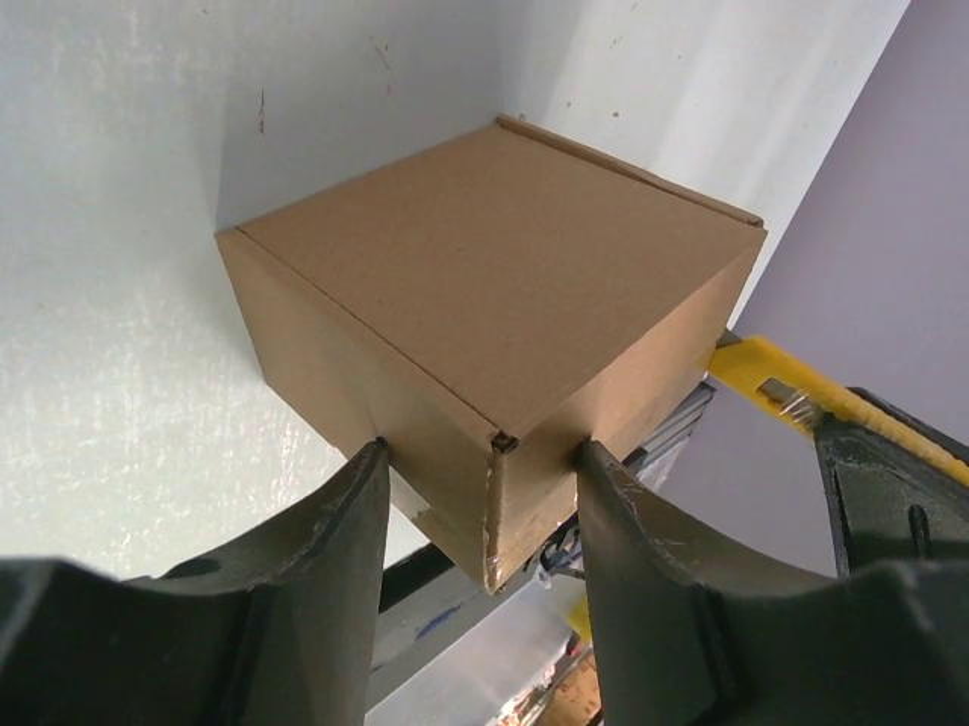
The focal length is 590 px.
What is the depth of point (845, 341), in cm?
68.6
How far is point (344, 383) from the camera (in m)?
0.143
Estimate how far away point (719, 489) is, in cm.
83.0
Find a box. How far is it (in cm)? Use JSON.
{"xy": [506, 295], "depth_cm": 13.7}
